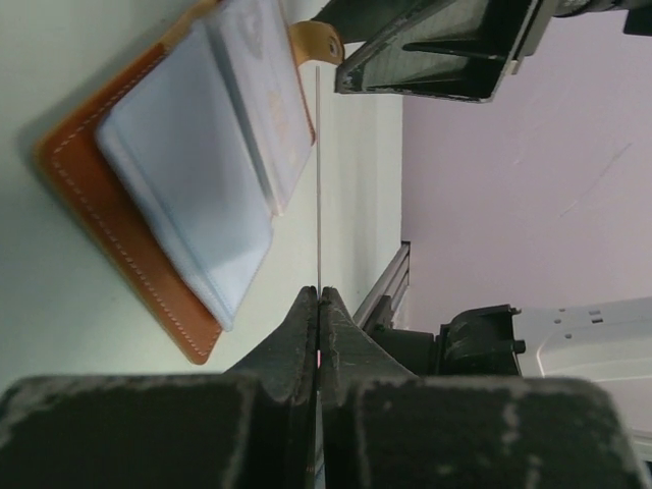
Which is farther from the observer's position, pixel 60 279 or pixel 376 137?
pixel 376 137

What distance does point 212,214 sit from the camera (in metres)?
0.161

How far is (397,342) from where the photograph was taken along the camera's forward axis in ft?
1.417

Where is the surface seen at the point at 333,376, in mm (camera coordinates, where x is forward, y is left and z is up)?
(74, -1, -22)

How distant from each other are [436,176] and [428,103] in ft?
0.371

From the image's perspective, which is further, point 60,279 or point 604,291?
point 604,291

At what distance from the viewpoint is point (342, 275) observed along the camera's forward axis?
36.6cm

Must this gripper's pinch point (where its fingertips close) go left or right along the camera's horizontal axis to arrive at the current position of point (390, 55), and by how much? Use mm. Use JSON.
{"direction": "right", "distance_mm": 33}

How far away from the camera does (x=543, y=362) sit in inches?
14.56

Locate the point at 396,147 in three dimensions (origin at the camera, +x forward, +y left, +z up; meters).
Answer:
(0.586, -0.095, 0.130)

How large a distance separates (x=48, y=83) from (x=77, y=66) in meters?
0.011

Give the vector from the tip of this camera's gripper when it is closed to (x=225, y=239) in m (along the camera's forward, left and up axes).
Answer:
(0.021, 0.037, 0.020)

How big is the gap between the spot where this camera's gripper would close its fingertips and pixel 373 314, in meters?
0.332

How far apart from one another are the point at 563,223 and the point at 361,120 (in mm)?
422

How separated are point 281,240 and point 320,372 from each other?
6.64 inches

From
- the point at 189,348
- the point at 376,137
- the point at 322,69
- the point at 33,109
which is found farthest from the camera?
the point at 376,137

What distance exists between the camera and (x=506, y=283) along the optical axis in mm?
704

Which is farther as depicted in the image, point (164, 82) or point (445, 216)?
point (445, 216)

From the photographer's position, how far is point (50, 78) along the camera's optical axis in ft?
0.351

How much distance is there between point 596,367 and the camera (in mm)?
363

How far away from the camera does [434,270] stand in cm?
73.6

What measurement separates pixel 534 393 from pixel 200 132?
0.142 meters

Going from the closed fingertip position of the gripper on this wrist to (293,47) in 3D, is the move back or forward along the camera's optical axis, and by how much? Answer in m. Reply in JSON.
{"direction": "forward", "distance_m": 0.081}

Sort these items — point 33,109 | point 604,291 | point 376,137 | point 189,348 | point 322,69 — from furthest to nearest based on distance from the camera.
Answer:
point 604,291
point 376,137
point 322,69
point 189,348
point 33,109

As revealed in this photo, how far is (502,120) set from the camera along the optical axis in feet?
2.116

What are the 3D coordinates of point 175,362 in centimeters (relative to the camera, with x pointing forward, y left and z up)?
(16.0, 5.5, -4.3)

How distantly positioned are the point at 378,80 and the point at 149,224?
0.136 m
